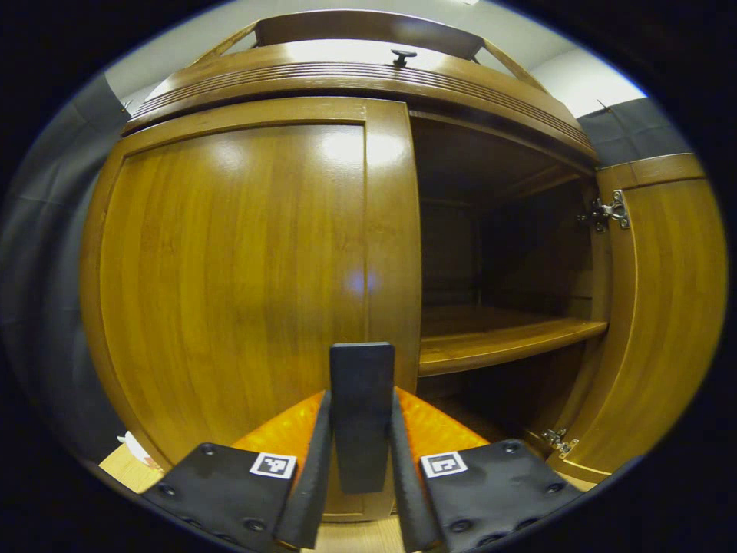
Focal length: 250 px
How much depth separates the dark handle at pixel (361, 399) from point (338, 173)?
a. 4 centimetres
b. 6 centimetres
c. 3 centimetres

a.

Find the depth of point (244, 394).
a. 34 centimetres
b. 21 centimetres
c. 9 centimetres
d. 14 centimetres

d.

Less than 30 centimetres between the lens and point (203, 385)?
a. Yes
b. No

a.

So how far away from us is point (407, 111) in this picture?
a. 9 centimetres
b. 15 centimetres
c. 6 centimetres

b.

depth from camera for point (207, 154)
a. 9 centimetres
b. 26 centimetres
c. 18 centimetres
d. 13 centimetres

d.

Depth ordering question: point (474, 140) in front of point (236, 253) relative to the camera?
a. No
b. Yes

a.

